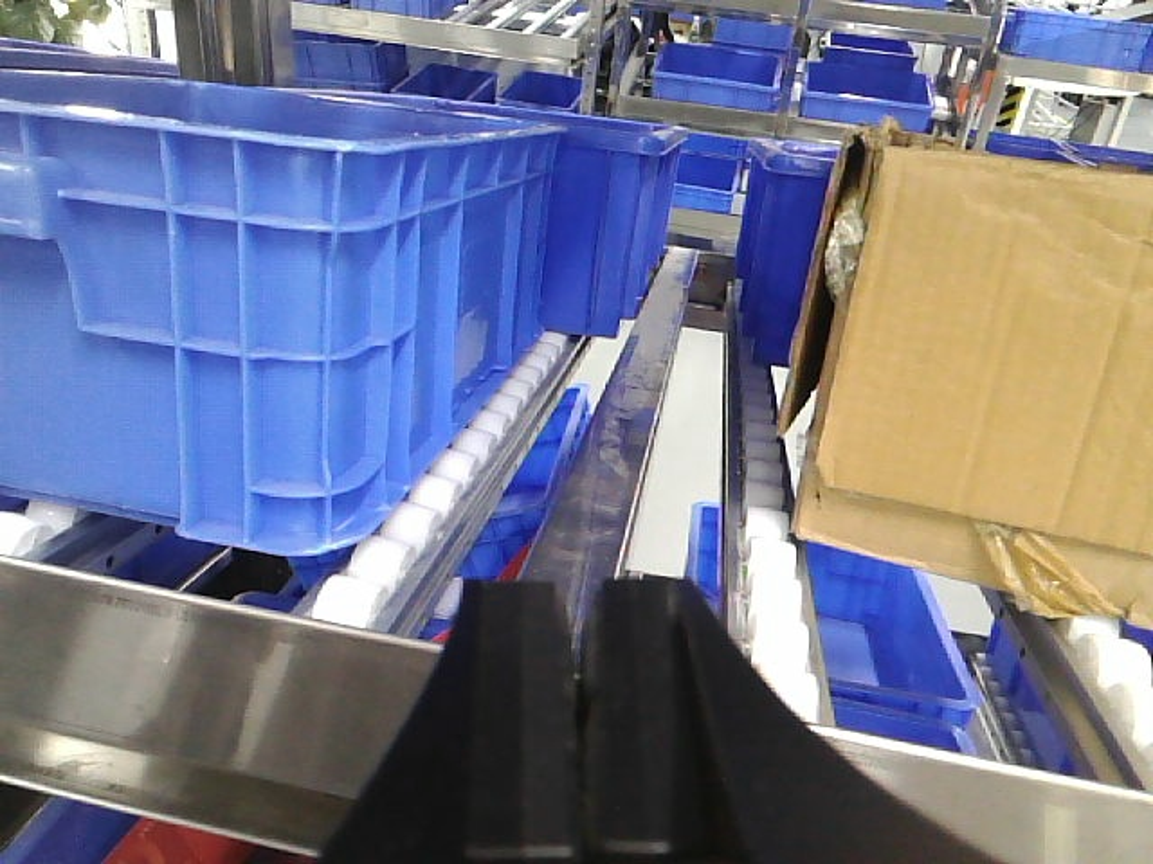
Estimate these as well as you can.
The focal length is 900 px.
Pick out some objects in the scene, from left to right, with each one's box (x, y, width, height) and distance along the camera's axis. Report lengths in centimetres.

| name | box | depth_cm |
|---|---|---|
| blue plastic crate | [0, 72, 558, 482] | 33.4 |
| blue plastic crate | [737, 140, 103, 225] | 71.2 |
| brown cardboard box | [782, 131, 371, 492] | 40.3 |
| blue plastic crate | [807, 544, 173, 183] | 122.7 |

